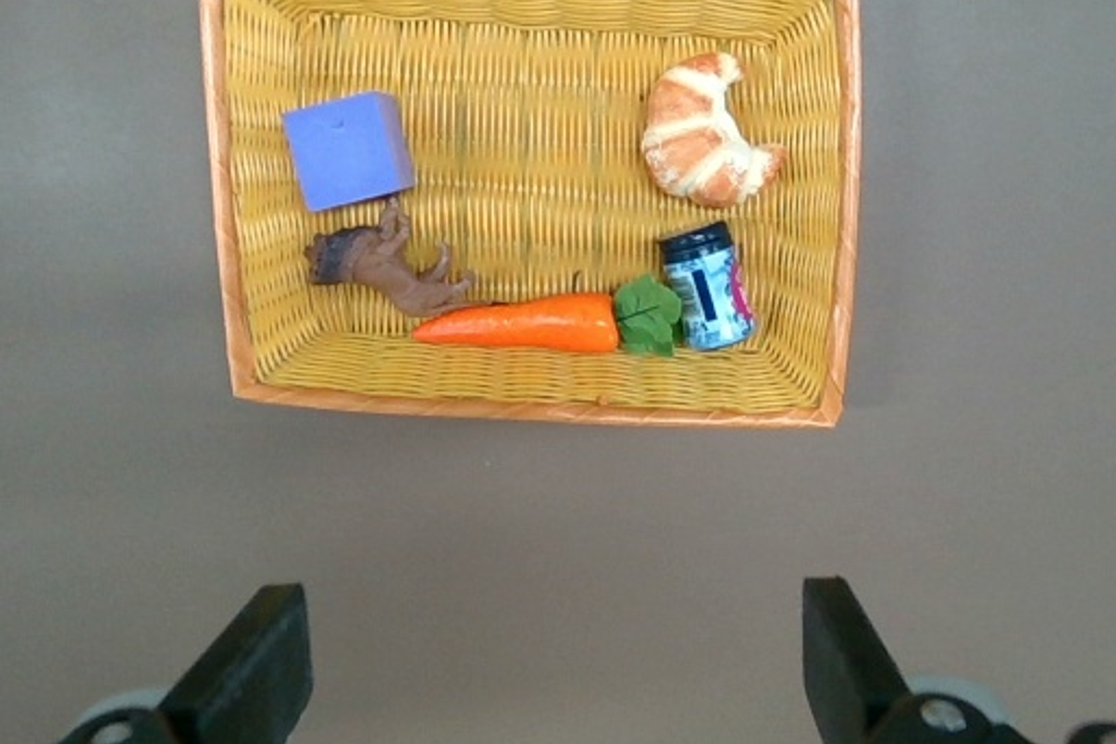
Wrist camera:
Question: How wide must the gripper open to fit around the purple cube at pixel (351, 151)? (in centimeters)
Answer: Approximately 6.8 centimeters

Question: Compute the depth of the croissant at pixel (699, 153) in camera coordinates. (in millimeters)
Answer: Approximately 529 millimeters

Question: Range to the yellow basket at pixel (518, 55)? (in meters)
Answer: Approximately 0.561 meters

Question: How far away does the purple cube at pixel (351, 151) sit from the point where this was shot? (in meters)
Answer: Approximately 0.513 meters

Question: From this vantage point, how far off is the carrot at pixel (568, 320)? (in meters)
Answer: Approximately 0.560 meters

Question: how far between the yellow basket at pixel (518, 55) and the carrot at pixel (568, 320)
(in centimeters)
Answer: Approximately 18.0 centimeters

